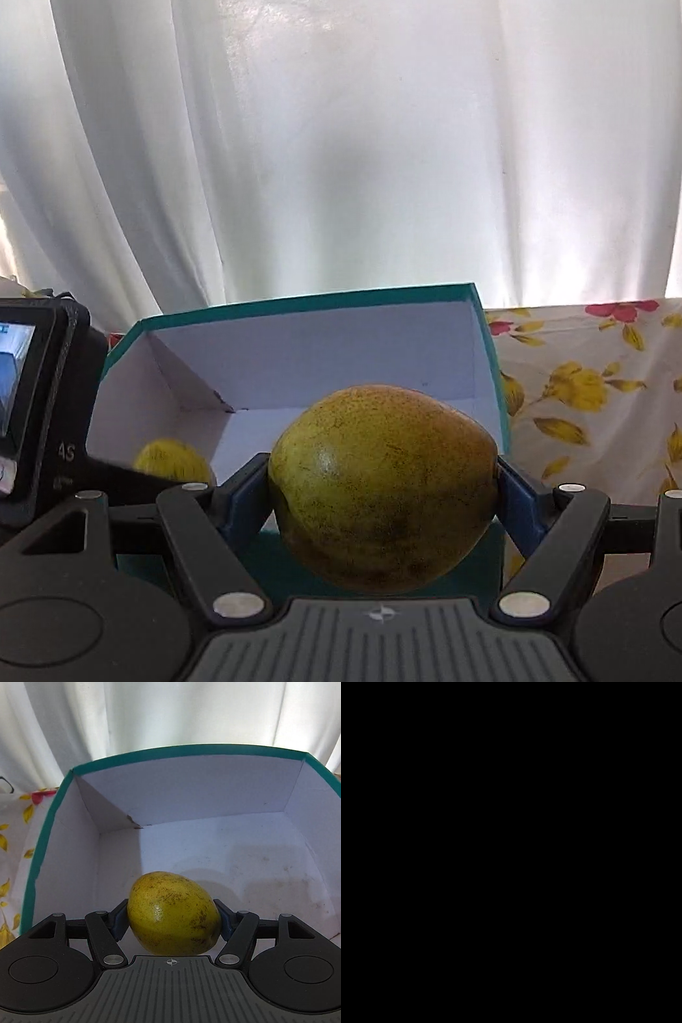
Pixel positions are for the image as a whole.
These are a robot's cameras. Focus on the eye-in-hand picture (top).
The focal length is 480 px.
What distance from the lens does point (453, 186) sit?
443 mm

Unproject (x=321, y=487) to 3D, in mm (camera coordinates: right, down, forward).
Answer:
(-5, 33, 106)

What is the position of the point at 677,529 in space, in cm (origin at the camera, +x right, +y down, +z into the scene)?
(5.8, 3.3, 6.4)

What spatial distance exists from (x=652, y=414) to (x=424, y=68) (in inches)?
13.97

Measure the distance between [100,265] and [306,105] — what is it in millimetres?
364

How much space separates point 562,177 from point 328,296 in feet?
0.832

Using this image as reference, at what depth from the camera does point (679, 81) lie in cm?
30.8

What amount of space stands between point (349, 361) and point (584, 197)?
0.910 ft

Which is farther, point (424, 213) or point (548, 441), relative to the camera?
point (424, 213)

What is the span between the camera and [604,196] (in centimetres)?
40.6

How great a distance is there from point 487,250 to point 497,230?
0.025 meters

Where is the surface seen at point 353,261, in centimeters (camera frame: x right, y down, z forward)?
(1.3, -8.5, 51.1)

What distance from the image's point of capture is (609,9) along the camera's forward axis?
0.292 meters

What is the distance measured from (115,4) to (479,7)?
1.129ft

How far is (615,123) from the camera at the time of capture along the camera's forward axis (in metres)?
0.357

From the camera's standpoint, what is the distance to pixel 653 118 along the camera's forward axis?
1.114 ft

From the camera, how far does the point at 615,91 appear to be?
337mm

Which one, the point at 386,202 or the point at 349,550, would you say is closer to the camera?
the point at 349,550

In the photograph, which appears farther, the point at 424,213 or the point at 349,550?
the point at 424,213

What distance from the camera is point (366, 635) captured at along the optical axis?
50 mm

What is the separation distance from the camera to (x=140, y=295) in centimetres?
63.3

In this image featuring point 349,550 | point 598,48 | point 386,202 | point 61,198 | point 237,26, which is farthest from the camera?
point 61,198

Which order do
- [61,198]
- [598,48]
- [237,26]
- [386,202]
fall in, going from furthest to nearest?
[61,198] → [386,202] → [237,26] → [598,48]
